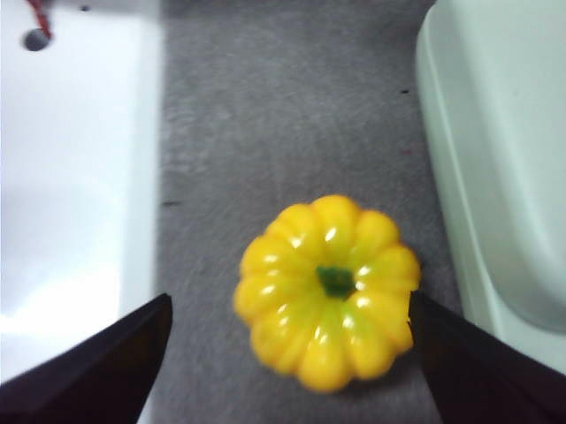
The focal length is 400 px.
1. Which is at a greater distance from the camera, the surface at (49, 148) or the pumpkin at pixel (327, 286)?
surface at (49, 148)
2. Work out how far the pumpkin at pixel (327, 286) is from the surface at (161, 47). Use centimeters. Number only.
20.3
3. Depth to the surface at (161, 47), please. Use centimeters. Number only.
26.5
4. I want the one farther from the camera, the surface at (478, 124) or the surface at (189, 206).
surface at (189, 206)
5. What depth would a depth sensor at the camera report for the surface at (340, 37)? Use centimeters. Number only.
26.6
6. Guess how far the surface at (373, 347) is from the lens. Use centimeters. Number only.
15.2
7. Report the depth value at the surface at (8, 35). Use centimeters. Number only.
27.1
